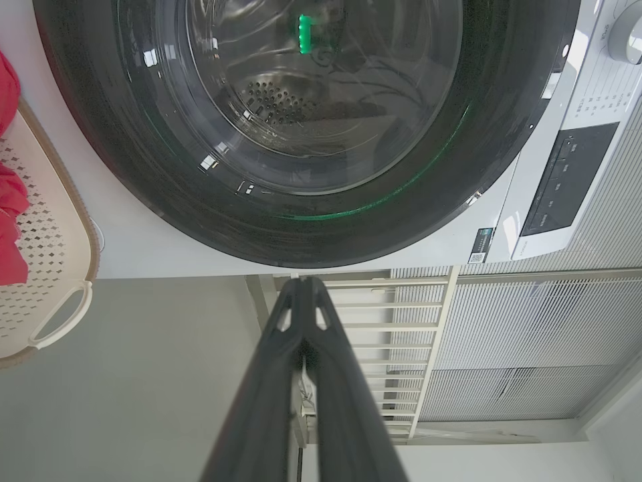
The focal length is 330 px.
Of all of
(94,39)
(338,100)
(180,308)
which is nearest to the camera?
(94,39)

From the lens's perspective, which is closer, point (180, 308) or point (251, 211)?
point (251, 211)

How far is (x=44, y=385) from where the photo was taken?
480 mm

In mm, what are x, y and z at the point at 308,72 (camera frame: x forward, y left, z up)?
(349, 13, 181)

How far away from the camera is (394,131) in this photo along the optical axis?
1.185 ft

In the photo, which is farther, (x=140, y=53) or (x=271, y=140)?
(x=271, y=140)

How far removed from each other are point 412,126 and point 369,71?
7.2 cm

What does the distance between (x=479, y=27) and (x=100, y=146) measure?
37.9 centimetres

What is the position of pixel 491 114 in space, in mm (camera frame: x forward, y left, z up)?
(308, -159, 118)

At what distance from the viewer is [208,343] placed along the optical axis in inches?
45.37

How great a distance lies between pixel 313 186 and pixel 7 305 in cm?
39.2

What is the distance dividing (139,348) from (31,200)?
1.551 feet

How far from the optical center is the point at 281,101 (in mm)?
369

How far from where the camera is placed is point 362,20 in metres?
0.316

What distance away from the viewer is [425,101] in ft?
1.113

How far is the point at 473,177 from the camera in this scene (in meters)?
0.342

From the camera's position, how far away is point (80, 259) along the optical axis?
1.358ft

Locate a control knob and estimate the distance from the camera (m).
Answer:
(641, 30), 0.297 m
